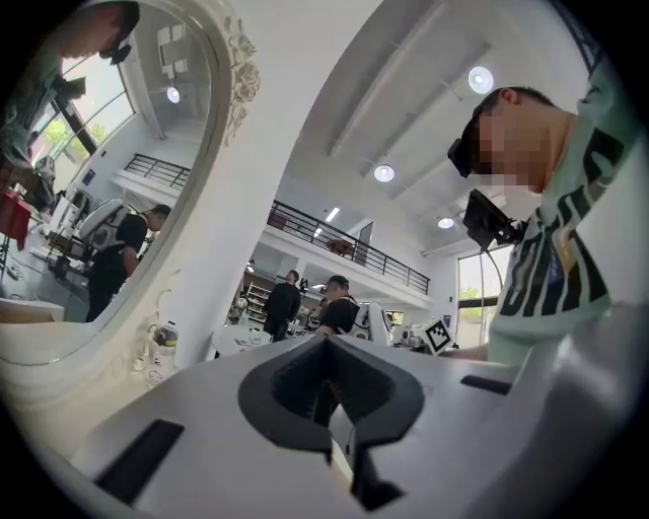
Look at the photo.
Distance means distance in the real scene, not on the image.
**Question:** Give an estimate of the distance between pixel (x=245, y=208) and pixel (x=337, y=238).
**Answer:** 13.3 ft

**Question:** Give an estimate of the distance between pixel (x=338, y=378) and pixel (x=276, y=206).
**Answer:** 15.2 ft

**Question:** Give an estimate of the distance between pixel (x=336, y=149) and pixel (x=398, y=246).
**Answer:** 14.1 ft

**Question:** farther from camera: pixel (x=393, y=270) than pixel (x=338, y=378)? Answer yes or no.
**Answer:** Yes

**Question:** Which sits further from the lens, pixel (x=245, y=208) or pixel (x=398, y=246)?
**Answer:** Pixel (x=398, y=246)

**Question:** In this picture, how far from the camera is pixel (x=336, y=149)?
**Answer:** 15.9 ft

